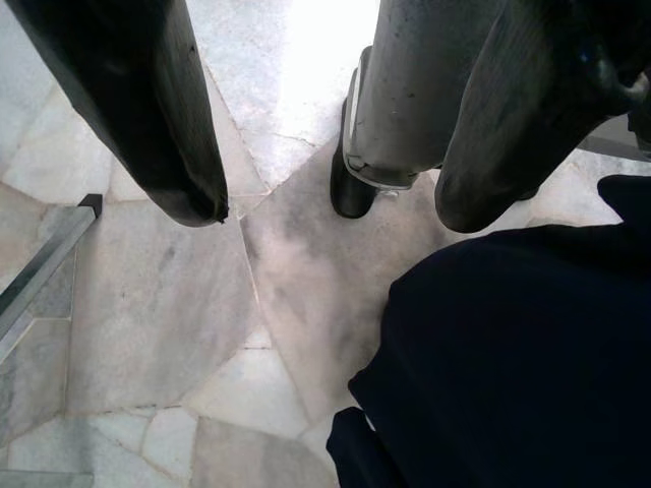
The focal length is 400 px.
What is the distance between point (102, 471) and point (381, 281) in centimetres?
51.6

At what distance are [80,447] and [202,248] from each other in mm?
355

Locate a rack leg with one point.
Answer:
(407, 96)

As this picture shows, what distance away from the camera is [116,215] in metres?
0.603

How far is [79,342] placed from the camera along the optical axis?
0.607 m

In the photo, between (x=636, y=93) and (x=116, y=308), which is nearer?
(x=636, y=93)

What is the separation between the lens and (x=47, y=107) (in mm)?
592

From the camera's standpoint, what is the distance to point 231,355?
0.621 metres

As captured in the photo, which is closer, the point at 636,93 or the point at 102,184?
the point at 636,93

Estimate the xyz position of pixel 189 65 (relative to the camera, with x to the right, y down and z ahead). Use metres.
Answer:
(-0.024, -0.033, 0.072)

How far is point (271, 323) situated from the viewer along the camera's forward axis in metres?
0.623

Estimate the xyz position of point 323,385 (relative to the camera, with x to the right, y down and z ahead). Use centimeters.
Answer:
(-0.1, 20.8, 63.0)

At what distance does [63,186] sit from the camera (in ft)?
1.954

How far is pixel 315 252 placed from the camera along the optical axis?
62.4 cm

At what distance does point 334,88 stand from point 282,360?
0.424 metres

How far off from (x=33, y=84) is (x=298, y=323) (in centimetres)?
52.7

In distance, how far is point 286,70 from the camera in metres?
0.613

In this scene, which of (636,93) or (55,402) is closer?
(636,93)
